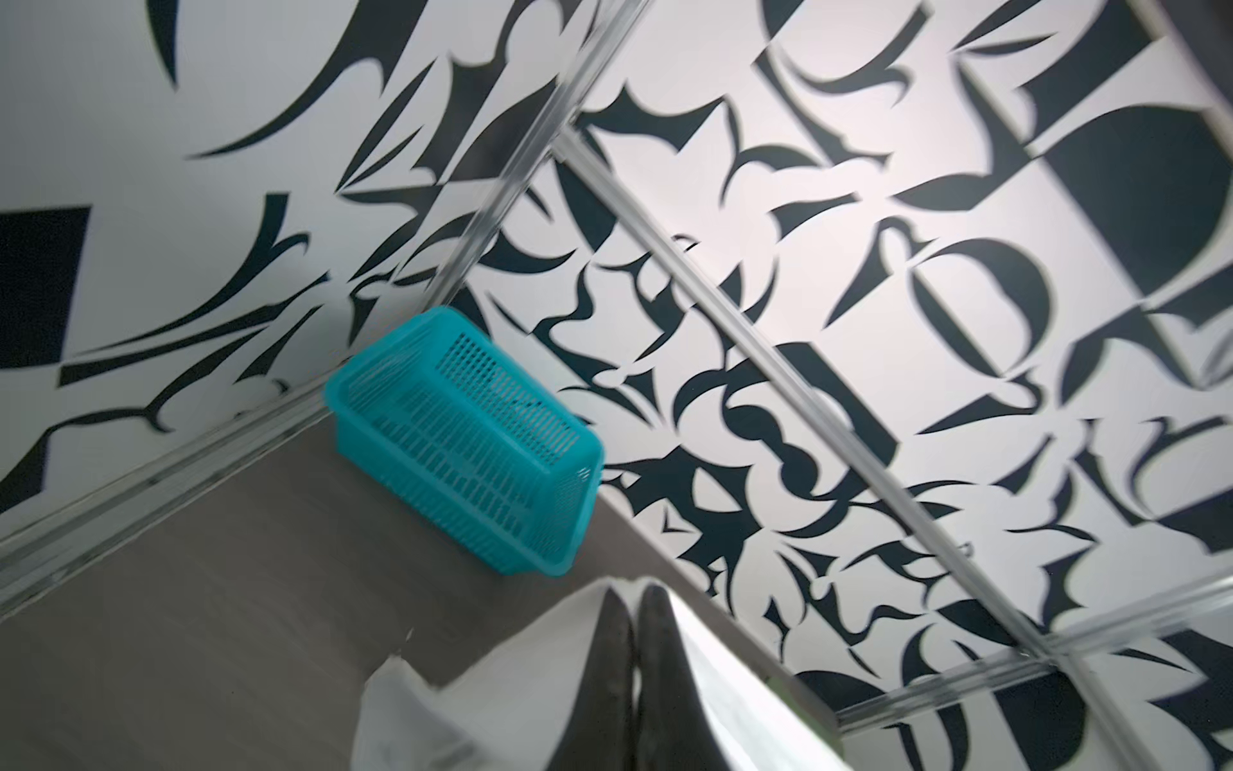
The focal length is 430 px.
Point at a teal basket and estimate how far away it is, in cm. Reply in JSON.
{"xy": [451, 426], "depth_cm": 68.7}
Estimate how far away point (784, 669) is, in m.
0.915
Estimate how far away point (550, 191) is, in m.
0.670
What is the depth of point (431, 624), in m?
0.498
